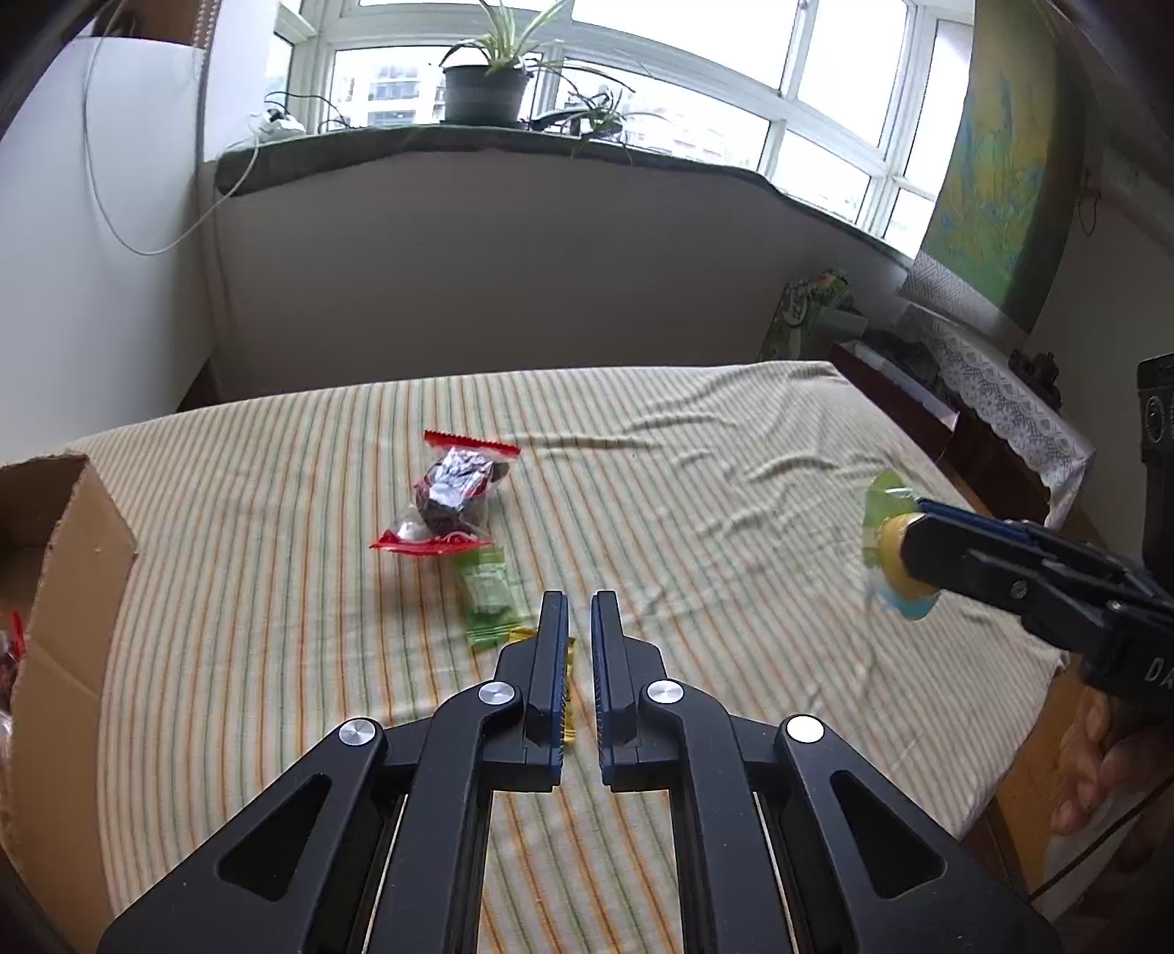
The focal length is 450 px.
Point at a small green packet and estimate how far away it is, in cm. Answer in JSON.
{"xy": [491, 614], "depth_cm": 18.2}
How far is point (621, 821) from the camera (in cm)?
12.8
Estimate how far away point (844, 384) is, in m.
0.435
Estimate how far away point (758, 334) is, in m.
0.895
